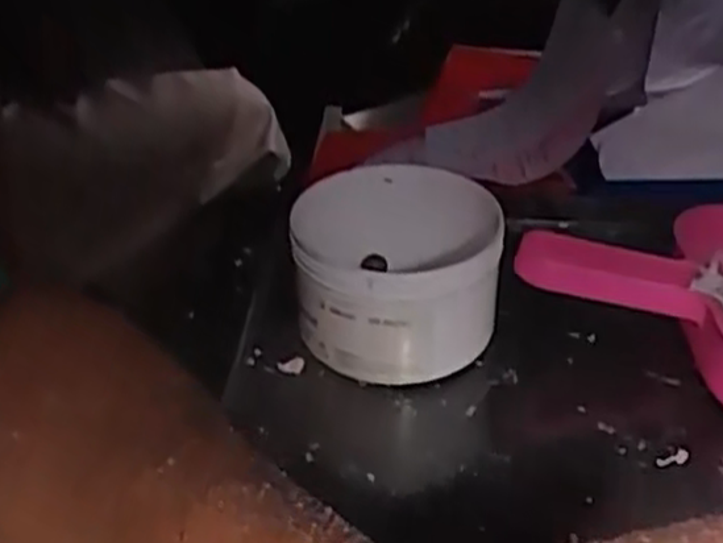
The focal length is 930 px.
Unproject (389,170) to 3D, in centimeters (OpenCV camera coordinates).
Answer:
(1.3, -4.7, 44.0)

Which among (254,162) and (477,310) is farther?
(254,162)

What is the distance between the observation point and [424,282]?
371 millimetres

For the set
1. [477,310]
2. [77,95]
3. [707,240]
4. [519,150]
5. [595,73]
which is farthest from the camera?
[77,95]

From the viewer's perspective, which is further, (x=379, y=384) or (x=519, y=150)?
(x=519, y=150)

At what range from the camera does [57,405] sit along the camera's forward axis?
11.24 inches

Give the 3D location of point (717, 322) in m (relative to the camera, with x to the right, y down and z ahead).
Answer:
(0.151, 0.022, 0.391)

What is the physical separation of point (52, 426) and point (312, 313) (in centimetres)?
14.2

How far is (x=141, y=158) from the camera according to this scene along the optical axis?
1.06 metres

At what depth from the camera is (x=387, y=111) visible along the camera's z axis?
0.98 metres

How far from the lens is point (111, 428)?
274 millimetres

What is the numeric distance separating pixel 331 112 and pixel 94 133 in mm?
274

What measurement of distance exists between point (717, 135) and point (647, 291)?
24.8 centimetres

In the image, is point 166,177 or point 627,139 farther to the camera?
point 166,177

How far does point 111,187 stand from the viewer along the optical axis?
3.450 feet

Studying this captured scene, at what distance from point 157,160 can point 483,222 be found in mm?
707

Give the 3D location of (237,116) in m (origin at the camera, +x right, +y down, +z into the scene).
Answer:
(-0.144, -0.181, 1.097)

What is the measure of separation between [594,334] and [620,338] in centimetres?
1.2

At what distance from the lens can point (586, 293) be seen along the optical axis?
40.0 centimetres

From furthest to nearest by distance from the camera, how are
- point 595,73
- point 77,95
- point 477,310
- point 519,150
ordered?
1. point 77,95
2. point 595,73
3. point 519,150
4. point 477,310

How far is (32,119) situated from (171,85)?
156 millimetres

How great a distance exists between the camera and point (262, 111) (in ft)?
3.65

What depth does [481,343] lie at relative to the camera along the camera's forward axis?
408 mm
